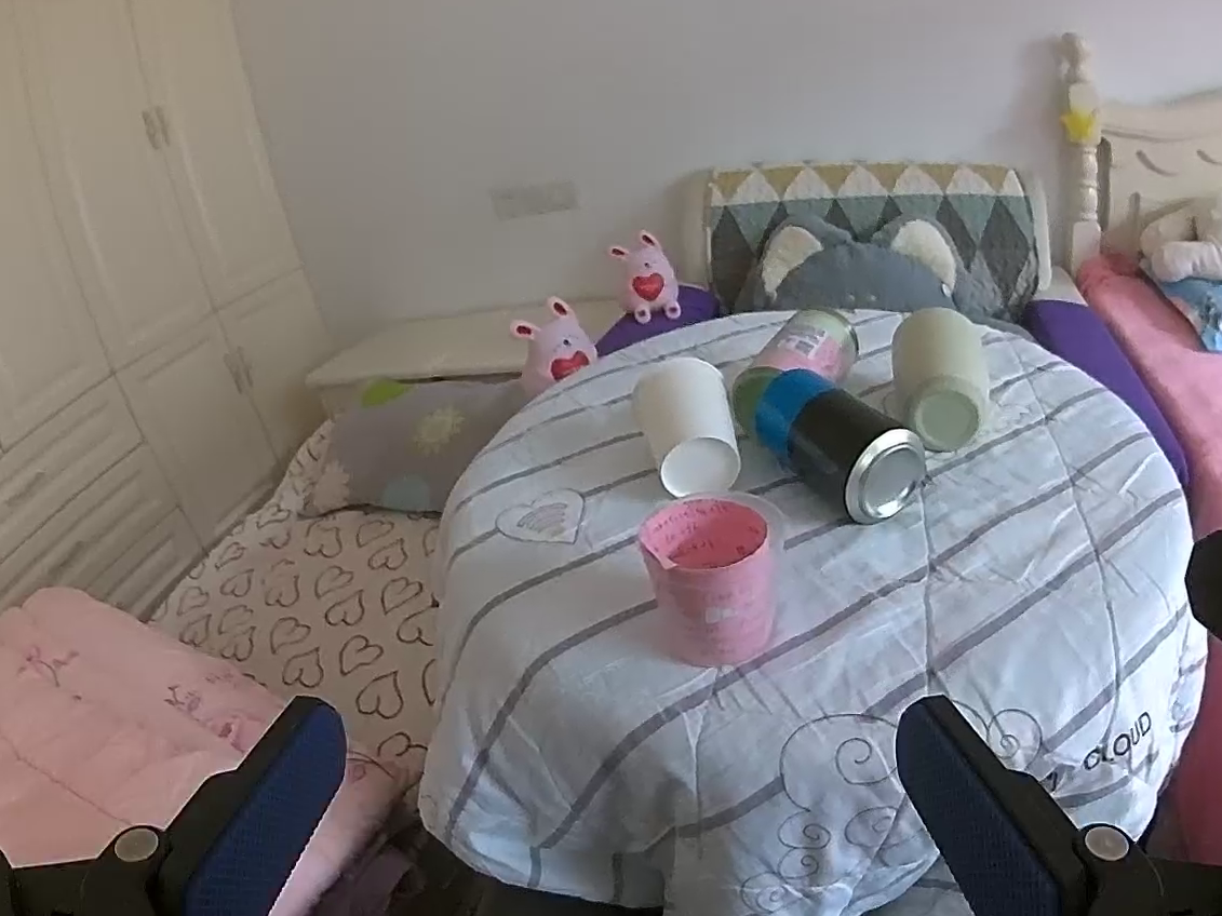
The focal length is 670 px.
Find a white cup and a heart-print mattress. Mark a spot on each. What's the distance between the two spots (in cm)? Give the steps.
White cup: pixel (686, 438), depth ≈ 42.0 cm
Heart-print mattress: pixel (308, 600), depth ≈ 117.3 cm
Offset across the image ≈ 66.9 cm
Depth offset = 117.3 − 42.0 = 75.3 cm
Total distance = √(offset across the image² + depth offset²) = √(66.9² + 75.3²) = 100.7 cm
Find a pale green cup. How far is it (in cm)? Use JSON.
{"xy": [940, 378], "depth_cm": 41.3}
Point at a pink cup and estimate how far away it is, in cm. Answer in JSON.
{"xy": [715, 580], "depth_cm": 29.2}
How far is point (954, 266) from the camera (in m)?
1.038
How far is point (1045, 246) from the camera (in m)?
1.021
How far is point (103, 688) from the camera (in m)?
0.699
